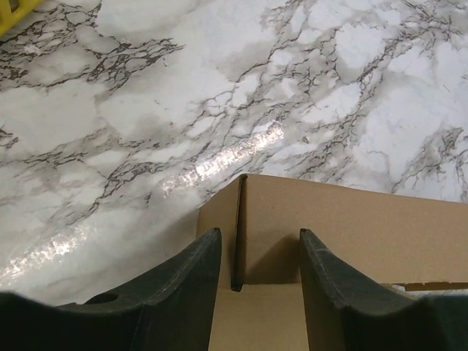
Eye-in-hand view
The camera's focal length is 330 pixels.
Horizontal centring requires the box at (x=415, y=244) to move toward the left.
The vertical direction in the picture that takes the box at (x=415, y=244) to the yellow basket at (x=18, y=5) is up.
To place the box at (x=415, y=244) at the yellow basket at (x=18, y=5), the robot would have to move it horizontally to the left in the image.
